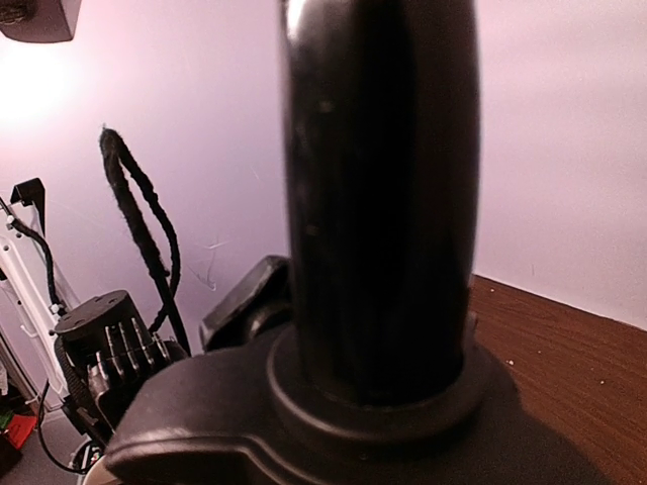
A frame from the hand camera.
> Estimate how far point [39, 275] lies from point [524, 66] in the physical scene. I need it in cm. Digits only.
67.6
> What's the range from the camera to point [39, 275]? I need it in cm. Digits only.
22.8
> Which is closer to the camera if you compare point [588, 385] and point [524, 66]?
point [588, 385]
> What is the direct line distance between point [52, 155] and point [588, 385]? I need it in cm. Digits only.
94.2
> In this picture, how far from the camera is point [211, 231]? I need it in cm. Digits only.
64.3
